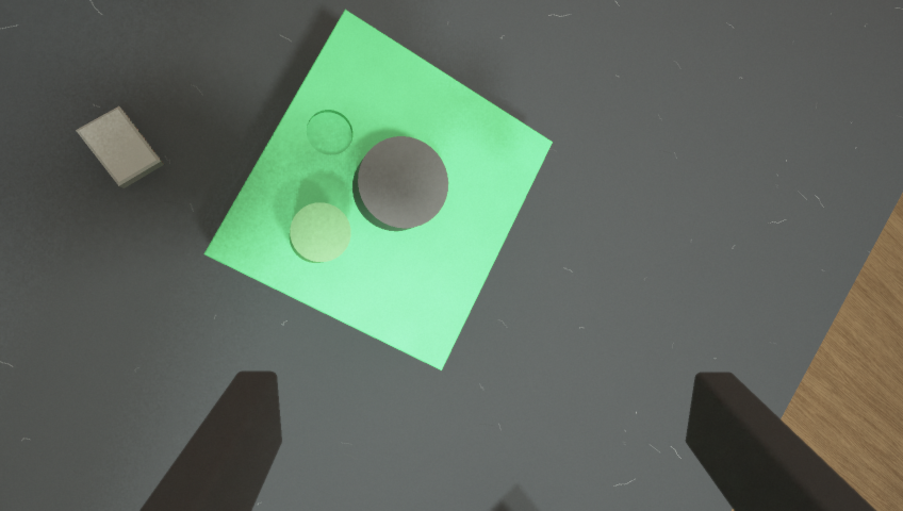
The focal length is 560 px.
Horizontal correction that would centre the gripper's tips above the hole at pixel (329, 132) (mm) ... 95
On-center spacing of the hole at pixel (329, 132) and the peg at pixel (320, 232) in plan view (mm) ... 52
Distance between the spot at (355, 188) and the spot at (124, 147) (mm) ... 127
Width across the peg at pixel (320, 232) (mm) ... 25
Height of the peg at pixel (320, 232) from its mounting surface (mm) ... 38
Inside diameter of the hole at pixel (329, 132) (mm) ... 22
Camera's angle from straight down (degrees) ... 17
